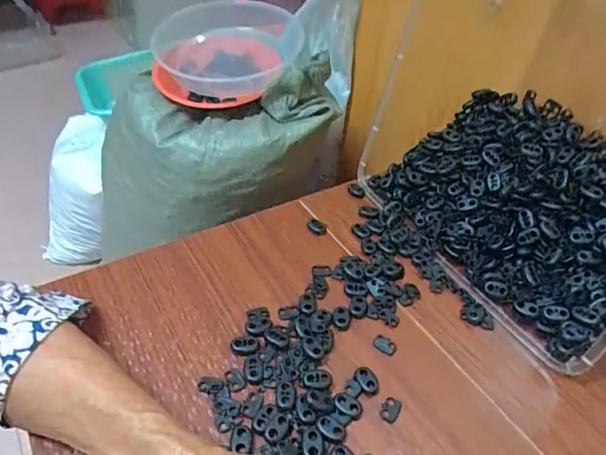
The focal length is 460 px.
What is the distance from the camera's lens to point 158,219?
29.22 inches

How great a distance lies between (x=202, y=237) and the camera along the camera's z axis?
471 mm

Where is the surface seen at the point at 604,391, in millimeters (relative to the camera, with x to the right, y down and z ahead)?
(243, 132, 366)

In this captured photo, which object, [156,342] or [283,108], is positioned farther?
[283,108]

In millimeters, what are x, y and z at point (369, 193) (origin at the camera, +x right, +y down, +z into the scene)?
(79, -40, 546)

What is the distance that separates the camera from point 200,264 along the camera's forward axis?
441 mm

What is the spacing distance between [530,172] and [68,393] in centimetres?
45.4

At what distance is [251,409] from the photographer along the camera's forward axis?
1.087 ft

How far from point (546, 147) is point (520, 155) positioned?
0.027 metres

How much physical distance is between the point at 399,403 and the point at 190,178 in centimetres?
46.9

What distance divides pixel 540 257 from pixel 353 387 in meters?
0.224

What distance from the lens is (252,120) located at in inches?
29.92

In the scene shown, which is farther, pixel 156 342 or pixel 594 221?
pixel 594 221

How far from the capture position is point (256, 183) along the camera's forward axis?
721mm

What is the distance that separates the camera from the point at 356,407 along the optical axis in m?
0.336

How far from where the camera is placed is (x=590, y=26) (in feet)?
1.745

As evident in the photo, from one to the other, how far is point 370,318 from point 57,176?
3.101 feet

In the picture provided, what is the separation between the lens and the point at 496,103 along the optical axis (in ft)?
1.906

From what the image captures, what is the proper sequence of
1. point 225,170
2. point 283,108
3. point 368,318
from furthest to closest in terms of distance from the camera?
point 283,108
point 225,170
point 368,318

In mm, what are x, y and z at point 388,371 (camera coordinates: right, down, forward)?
(68, 114, 365)

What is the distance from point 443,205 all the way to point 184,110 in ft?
1.565

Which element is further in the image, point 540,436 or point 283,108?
point 283,108

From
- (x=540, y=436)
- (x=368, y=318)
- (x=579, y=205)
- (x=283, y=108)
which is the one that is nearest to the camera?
(x=540, y=436)
